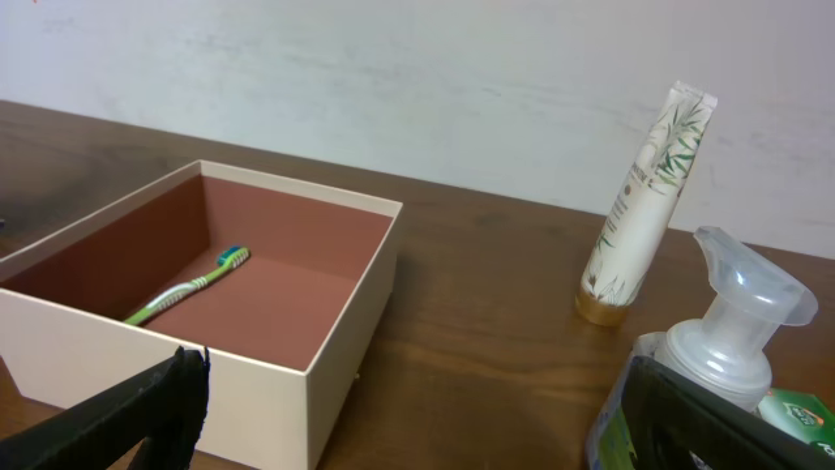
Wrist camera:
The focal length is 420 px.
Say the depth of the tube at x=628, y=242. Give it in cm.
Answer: 33.5 centimeters
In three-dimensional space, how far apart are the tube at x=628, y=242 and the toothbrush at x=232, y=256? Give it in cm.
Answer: 34.2 centimeters
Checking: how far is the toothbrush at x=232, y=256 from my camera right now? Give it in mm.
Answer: 390 millimeters
